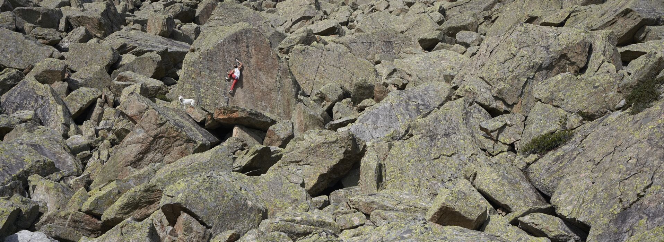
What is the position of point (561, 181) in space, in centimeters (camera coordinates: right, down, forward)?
(815, 213, 1747)

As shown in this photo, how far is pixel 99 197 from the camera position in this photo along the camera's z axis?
63.6 feet

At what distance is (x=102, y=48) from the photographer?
39250 mm

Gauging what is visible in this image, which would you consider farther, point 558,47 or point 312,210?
point 558,47

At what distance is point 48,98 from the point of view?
102 feet

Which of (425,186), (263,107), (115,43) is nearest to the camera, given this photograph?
(425,186)

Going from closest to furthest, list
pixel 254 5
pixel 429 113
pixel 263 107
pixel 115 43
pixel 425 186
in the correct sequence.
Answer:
1. pixel 425 186
2. pixel 429 113
3. pixel 263 107
4. pixel 115 43
5. pixel 254 5

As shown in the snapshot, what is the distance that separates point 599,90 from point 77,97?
30299mm

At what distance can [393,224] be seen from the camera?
13.3 meters

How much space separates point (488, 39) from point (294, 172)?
602 inches

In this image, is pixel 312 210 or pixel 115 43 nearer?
pixel 312 210

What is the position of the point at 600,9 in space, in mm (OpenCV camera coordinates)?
(17737, -7349, 32625)

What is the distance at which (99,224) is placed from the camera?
1898 centimetres

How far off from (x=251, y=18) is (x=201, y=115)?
28828mm

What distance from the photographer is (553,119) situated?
21.8 metres

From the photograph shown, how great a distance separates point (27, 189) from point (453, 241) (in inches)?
778

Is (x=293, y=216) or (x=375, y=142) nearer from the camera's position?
(x=293, y=216)

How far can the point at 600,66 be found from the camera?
2455 centimetres

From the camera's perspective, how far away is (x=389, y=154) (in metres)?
22.0

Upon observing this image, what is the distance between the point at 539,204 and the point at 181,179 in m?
12.9

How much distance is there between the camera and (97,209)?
62.8 ft

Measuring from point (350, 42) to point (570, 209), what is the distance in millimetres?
27503

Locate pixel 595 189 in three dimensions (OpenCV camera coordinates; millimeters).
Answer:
(8516, 2203, 15953)
